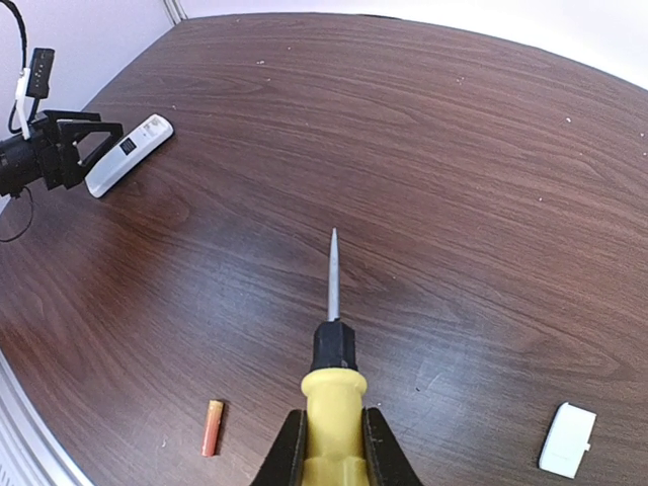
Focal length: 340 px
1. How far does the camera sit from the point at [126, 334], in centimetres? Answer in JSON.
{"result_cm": 26.8}
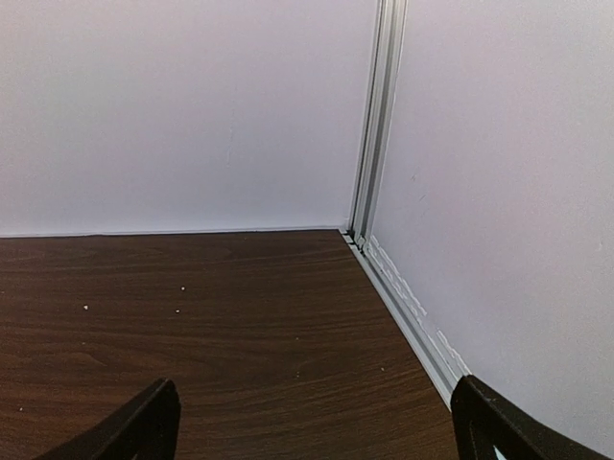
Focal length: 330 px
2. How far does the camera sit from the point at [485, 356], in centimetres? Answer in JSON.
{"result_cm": 26.5}
